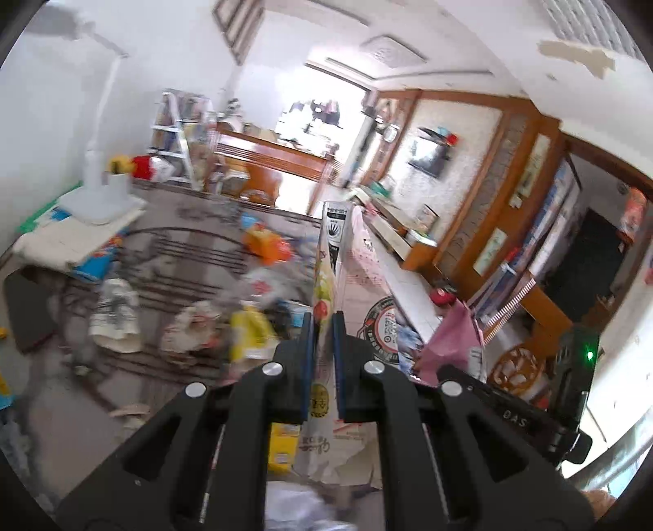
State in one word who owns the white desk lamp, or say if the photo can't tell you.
Unknown
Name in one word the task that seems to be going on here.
Sorting
Checking: how far is the orange bag at (x=265, y=245) from my camera right now?
It's about 48.3 centimeters away.
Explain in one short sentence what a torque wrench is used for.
It tightens bolts or nuts to a specific, set amount of turning force.
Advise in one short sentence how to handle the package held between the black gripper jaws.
Grip it gently but firmly so the thin packaging doesn't tear or slip.
